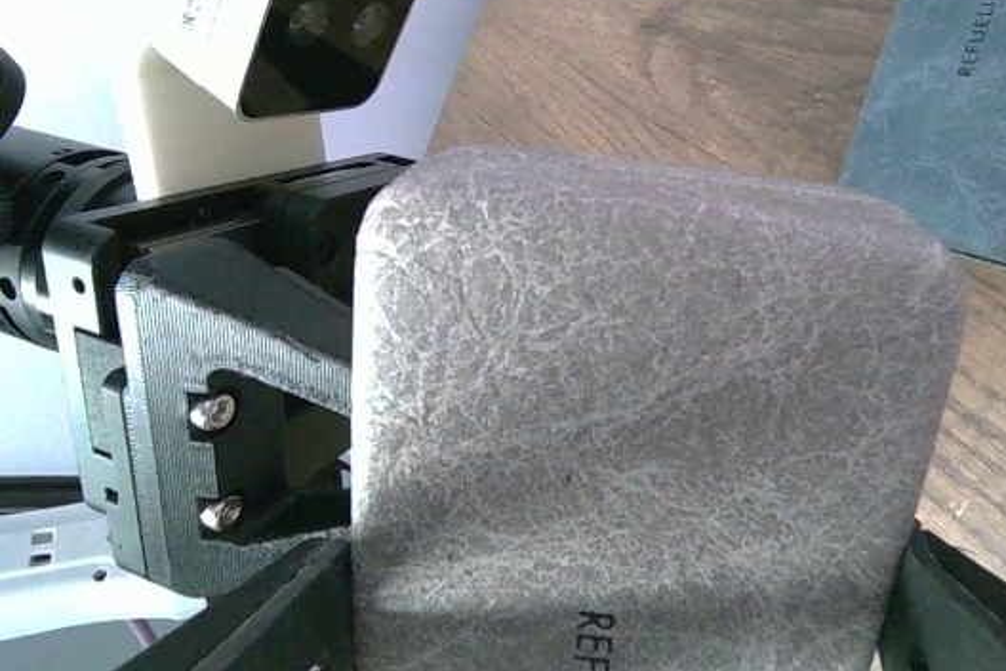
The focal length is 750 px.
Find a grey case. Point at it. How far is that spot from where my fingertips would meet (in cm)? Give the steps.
Where the fingertips would meet: at (618, 575), depth ≈ 9.5 cm
Grey case: at (650, 387), depth ≈ 8.2 cm
Forward = object depth - fingertip depth = 8.2 - 9.5 = -1.3 cm
Right of the fingertips ≈ 0.3 cm
Down from the fingertips ≈ -2.6 cm
Straight-line distance = sqrt(forward^2 + right^2 + down^2) = sqrt((-1.3)^2 + 0.3^2 + (-2.6)^2) = 2.9 cm
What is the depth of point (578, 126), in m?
0.436
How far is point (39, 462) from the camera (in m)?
0.604
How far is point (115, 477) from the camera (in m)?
0.135
